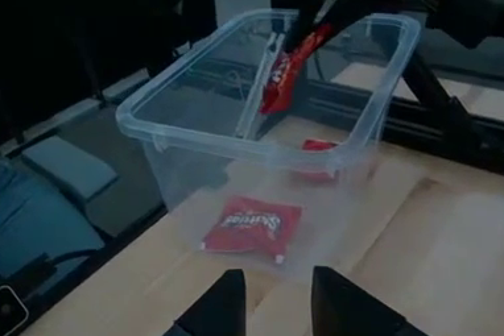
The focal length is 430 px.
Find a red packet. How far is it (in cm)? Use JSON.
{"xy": [256, 224], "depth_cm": 35.9}
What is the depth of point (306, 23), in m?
0.311
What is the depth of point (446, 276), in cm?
36.1
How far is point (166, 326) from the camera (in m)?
0.358
